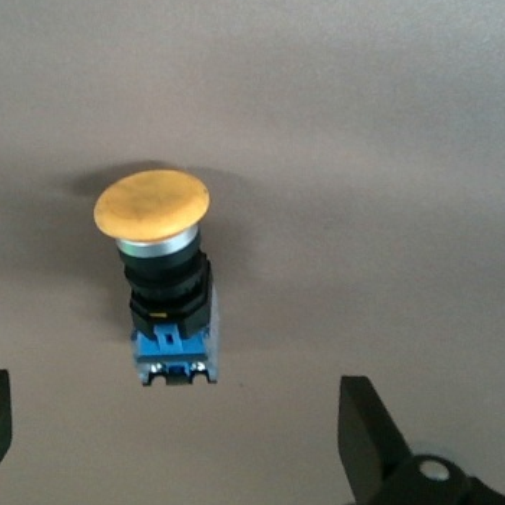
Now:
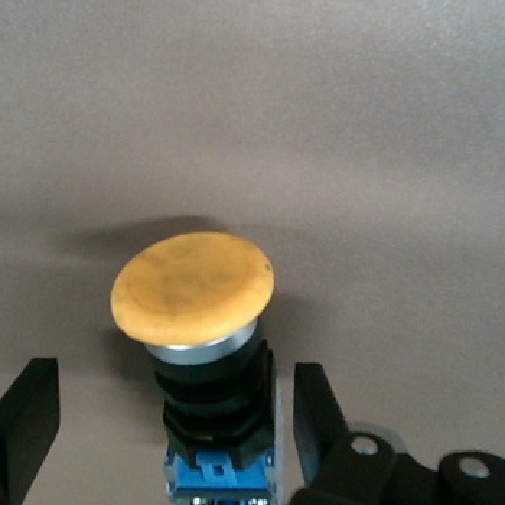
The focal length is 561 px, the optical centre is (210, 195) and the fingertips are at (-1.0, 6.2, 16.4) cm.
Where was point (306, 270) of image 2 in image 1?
[235, 202]
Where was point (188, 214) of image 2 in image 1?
[148, 159]
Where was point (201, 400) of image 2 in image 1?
[158, 286]
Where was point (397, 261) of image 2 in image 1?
[302, 197]
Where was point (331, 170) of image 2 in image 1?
[253, 128]
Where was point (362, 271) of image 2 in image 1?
[276, 204]
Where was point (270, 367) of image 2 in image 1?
[208, 271]
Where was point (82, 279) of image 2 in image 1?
[67, 208]
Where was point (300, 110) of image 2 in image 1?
[231, 83]
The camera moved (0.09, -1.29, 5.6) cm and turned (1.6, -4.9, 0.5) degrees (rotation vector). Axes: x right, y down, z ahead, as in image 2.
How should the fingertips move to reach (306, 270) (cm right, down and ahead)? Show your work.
Same point in image 1: (235, 202)
Lens distortion: small
Corrected for the turn = (235, 202) rotated by (-1.6, 4.9, -0.5) degrees = (284, 217)
Shift in y = 217 - 270 = -53 px
Pixels from centre = 217 - 195 = 22 px
Depth = (focal length × move down - pixels from centre × move ahead) / shift = (561 × (-1.29) - 22 × 5.6) / (-53) = (-723.69 - 123.2) / (-53) = -846.89 / (-53) = 16.0 cm
Right of the camera = (x - centre x) × depth / focal length = (306 - 210) × 16.0 / 561 = 2.7 cm
Down from the camera = (y - centre y) × depth / focal length = (270 - 195) × 16.0 / 561 = 2.1 cm
Offset = (right, down, depth) - fingertips = (2.7, 2.1, 16.0) - (-1.0, 6.2, 16.4) = (3.7, -4.1, -0.4) cm
Between the fingers? no
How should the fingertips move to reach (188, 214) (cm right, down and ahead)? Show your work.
Same point in image 1: (148, 159)
Lens distortion: small
Corrected for the turn = (148, 159) rotated by (-1.6, 4.9, -0.5) degrees = (196, 175)
Shift in y = 175 - 214 = -39 px
Pixels from centre = 175 - 195 = -20 px
Depth = (focal length × move down - pixels from centre × move ahead) / shift = (561 × (-1.29) - (-20) × 5.6) / (-39) = (-723.69 - (-112)) / (-39) = -611.69 / (-39) = 15.7 cm
Right of the camera = (x - centre x) × depth / focal length = (188 - 210) × 15.7 / 561 = -0.6 cm
Down from the camera = (y - centre y) × depth / focal length = (214 - 195) × 15.7 / 561 = 0.5 cm
Offset = (right, down, depth) - fingertips = (-0.6, 0.5, 15.7) - (-1.0, 6.2, 16.4) = (0.4, -5.7, -0.7) cm
Between the fingers? no
